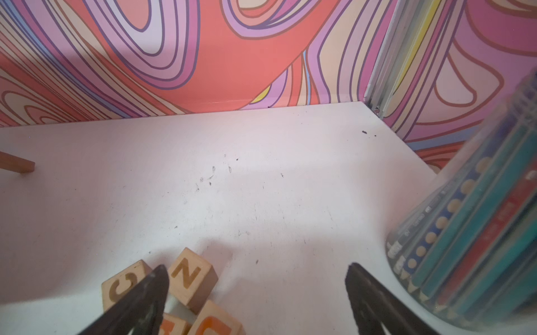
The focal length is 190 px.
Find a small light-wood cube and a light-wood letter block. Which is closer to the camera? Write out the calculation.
Small light-wood cube: at (191, 272), depth ≈ 14.8 cm
Light-wood letter block: at (213, 319), depth ≈ 12.7 cm
Comparison: 12.7 < 14.8
Closer to the camera: light-wood letter block
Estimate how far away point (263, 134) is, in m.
0.335
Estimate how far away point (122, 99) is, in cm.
38.9
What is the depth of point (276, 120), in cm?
36.8
